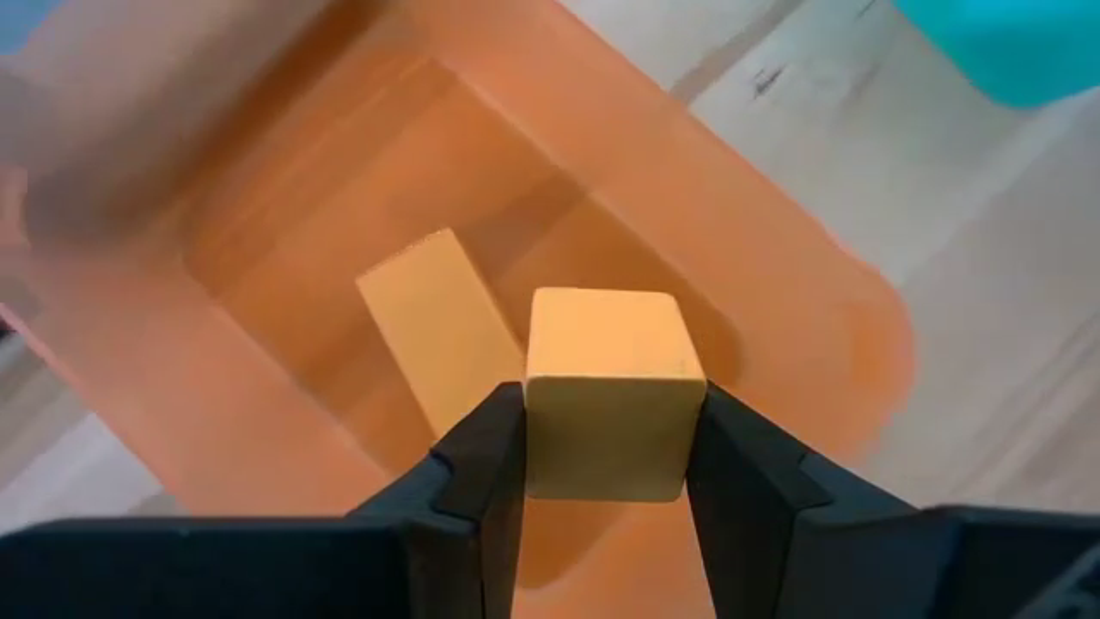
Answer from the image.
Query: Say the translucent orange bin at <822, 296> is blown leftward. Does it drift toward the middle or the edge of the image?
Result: the middle
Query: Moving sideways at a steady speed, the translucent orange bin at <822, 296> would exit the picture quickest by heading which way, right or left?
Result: right
